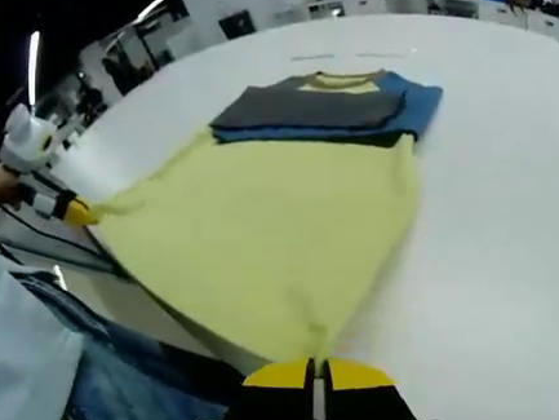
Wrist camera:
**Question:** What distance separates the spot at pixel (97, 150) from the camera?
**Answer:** Maybe 31.6 in.

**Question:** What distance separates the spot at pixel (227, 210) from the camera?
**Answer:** Maybe 10.4 in.

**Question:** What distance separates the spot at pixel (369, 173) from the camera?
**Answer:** Maybe 9.4 in.

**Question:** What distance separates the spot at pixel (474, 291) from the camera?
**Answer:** Maybe 5.3 in.

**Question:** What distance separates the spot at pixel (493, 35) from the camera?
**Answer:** Maybe 18.4 in.

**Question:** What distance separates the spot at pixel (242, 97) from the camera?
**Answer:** Maybe 18.6 in.

